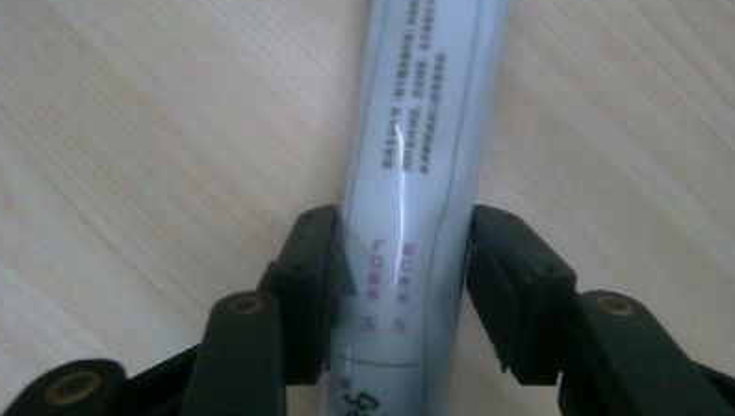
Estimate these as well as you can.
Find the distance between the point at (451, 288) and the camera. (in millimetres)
87 millimetres.

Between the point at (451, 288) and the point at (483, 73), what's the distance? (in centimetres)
5.1 centimetres.

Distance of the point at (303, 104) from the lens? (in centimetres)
12.2 centimetres.

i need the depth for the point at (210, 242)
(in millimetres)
117 millimetres.

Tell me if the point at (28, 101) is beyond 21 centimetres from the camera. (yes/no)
No.

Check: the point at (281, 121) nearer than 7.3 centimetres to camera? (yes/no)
No.

